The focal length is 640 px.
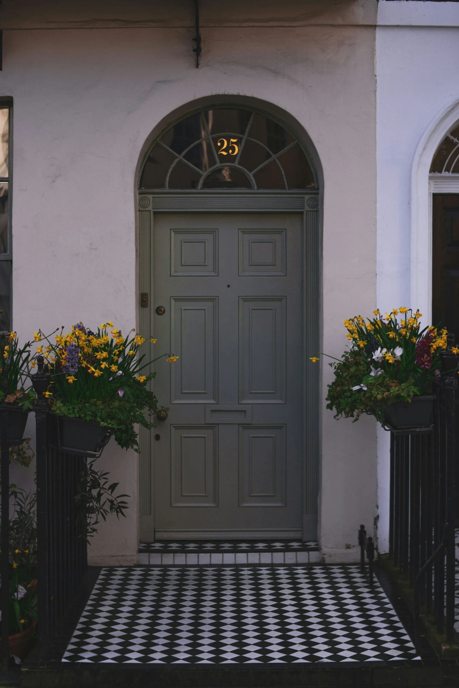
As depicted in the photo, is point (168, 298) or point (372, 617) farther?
point (168, 298)

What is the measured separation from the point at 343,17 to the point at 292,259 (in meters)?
1.78

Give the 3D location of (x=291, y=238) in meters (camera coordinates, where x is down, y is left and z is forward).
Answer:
(-0.82, -0.48, 4.95)

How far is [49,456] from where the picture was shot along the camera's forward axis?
3.48 metres

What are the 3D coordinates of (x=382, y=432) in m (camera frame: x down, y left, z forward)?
(0.65, -1.13, 4.69)

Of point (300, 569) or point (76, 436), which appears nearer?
point (76, 436)

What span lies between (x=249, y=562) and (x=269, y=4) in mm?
4080

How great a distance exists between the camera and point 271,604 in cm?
400

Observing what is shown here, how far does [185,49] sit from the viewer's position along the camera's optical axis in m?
4.66

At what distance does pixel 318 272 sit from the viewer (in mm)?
4836

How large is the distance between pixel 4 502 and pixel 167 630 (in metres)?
1.20

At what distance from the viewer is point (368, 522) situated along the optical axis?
472 cm

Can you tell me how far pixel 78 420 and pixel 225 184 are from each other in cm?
230

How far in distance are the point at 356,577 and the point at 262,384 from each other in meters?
1.55

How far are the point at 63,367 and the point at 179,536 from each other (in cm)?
203

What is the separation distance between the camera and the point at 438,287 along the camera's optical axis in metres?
4.89

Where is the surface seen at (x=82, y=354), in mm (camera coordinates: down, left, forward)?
(61, 825, 3584)

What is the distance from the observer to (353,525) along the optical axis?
4707mm

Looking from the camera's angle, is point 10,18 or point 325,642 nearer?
point 325,642

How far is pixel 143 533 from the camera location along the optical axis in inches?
193

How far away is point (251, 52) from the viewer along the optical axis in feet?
15.3
